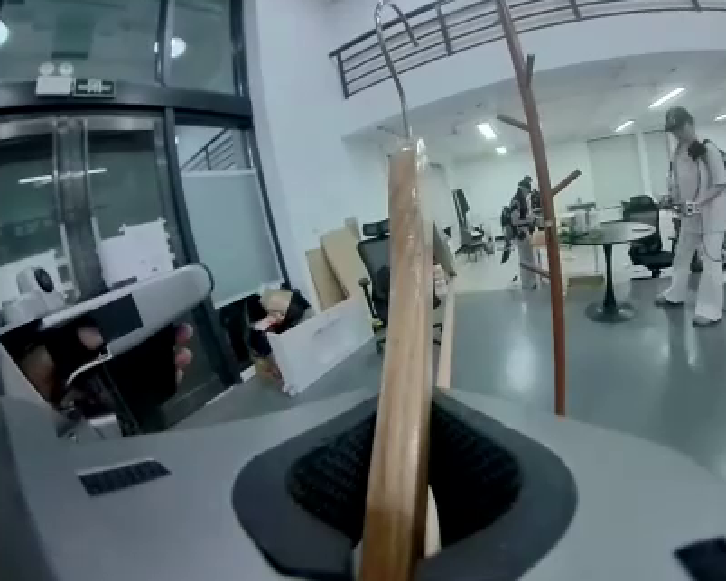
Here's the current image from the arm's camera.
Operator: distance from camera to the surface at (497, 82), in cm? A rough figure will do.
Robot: About 239 cm.
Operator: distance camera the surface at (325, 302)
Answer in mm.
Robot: About 3432 mm.
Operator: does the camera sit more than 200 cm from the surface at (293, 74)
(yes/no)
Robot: Yes.
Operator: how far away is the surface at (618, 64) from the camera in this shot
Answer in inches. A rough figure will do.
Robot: About 64 in.
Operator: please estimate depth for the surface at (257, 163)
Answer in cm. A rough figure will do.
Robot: About 307 cm.
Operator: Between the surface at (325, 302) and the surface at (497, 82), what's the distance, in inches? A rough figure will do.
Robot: About 135 in.
